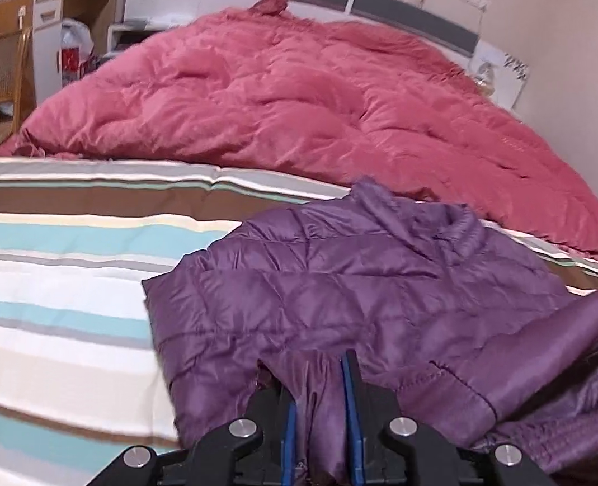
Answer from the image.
the point at (424, 205) depth from viewpoint (centimeters): 38
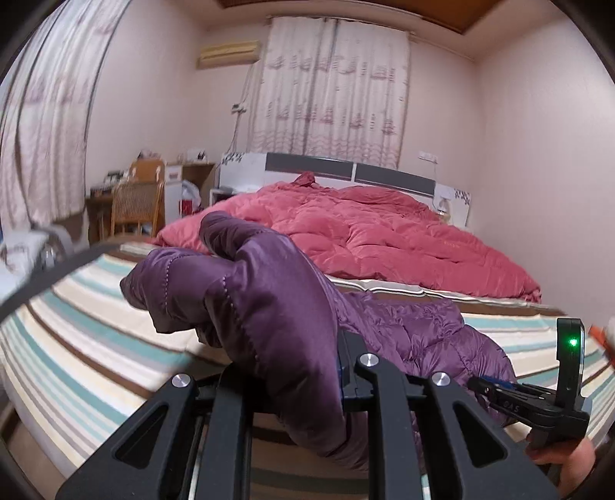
the point at (186, 120) depth from viewpoint (centimeters): 222
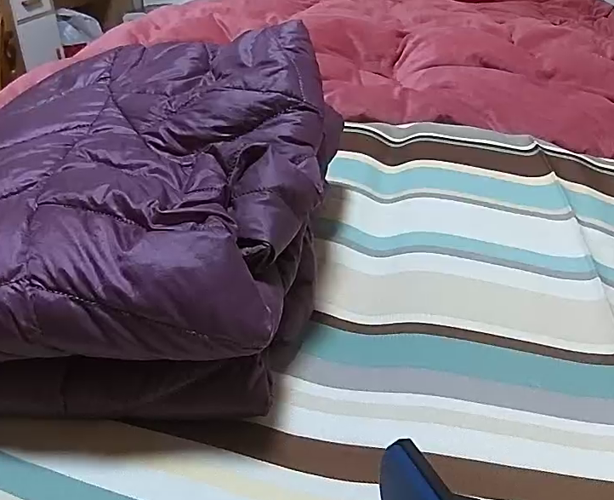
the point at (311, 421) depth from viewpoint (centimeters): 21
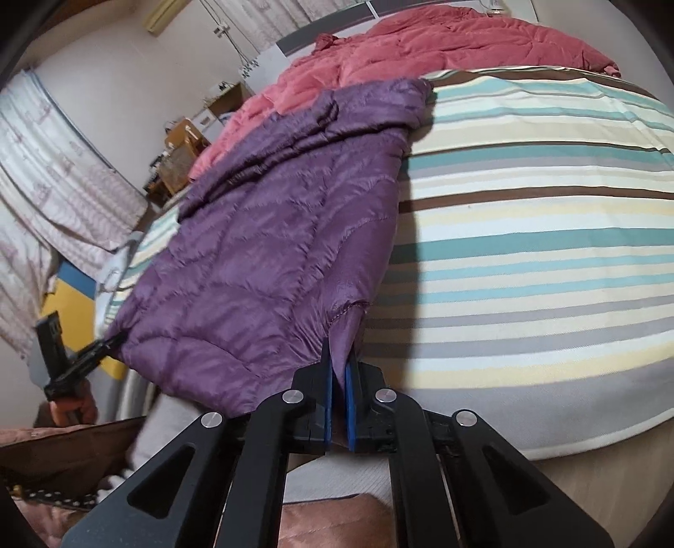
the point at (536, 372) depth from viewpoint (centimeters): 10
